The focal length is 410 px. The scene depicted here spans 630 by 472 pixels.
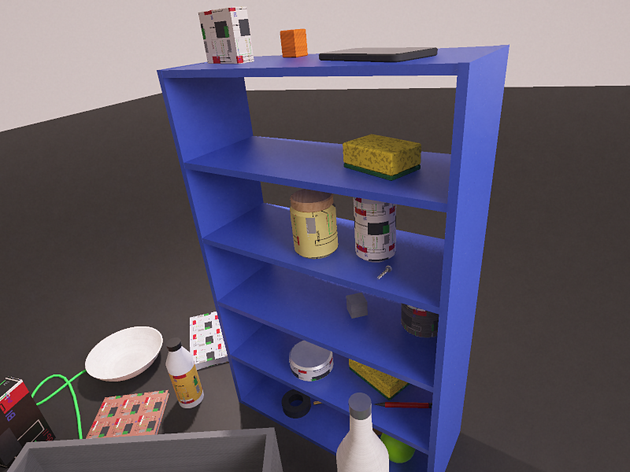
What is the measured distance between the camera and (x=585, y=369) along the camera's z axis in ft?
3.025

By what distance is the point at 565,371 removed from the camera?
0.921m

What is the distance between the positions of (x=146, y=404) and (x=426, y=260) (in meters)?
0.727

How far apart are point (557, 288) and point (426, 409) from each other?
0.733 metres

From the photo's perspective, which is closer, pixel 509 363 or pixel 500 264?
pixel 509 363

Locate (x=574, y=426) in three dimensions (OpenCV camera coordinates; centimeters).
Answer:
(51.3, 37.7, 80.1)

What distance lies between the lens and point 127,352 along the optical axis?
1.092m

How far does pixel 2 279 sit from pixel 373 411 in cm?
150.4

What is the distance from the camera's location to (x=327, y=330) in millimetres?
682

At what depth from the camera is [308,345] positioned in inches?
31.58

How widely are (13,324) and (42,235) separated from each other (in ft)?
2.306

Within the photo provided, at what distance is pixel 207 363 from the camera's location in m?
1.024

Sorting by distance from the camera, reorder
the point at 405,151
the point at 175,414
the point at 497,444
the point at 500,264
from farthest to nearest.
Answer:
1. the point at 500,264
2. the point at 175,414
3. the point at 497,444
4. the point at 405,151

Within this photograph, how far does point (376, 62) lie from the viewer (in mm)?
432

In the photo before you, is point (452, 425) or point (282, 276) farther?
point (282, 276)

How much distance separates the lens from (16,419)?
0.791 m

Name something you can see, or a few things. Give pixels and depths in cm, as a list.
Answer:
- bowl (124, 354): 108.6 cm
- block (294, 43): 57.9 cm
- bottle (183, 374): 87.4 cm

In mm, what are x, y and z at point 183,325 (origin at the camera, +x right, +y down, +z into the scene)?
(-382, 261, 1181)
